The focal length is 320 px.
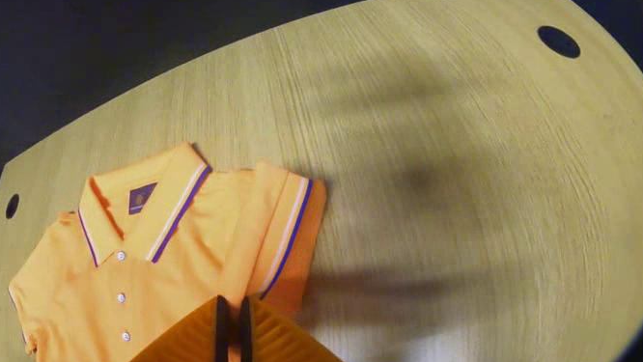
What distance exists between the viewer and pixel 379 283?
0.190 meters

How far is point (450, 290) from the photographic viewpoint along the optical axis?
177 millimetres

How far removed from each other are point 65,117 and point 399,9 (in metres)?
0.487

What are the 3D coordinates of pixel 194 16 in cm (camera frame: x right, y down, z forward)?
(-11.7, -19.3, 25.6)

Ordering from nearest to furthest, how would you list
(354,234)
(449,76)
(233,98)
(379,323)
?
(379,323) → (354,234) → (449,76) → (233,98)

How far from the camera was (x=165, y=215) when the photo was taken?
235mm

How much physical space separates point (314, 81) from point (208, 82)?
11.9 centimetres

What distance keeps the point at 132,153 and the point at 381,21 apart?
310 millimetres

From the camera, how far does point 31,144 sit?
369mm

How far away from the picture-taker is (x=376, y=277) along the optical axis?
192 millimetres

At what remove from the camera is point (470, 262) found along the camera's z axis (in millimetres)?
181

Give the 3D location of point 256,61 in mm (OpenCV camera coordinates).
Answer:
(-60, -140, 291)

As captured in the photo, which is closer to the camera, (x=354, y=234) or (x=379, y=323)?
(x=379, y=323)

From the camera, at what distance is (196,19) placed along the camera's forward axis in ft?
0.856

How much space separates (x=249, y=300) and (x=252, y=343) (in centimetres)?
3.5

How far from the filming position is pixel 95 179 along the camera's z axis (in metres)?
0.274

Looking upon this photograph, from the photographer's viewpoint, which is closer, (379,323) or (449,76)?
(379,323)

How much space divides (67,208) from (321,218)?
0.309m

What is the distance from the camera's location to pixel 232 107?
10.79 inches

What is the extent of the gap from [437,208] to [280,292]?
118mm

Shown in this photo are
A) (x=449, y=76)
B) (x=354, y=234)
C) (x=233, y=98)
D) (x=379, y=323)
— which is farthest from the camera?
(x=233, y=98)

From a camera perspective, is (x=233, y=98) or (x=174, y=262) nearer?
(x=174, y=262)

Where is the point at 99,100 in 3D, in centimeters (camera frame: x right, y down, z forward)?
(-29.8, -12.9, 33.2)
